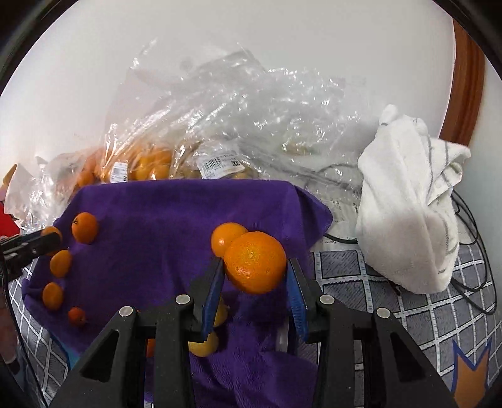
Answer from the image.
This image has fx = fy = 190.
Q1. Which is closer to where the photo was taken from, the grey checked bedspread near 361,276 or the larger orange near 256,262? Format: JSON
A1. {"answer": "larger orange"}

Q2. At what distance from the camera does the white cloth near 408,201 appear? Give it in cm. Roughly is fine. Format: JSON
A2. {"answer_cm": 12}

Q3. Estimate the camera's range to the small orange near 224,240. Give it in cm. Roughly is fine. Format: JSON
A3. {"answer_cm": 16}

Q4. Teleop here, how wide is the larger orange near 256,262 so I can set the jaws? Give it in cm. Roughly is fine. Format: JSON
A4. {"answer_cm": 4}

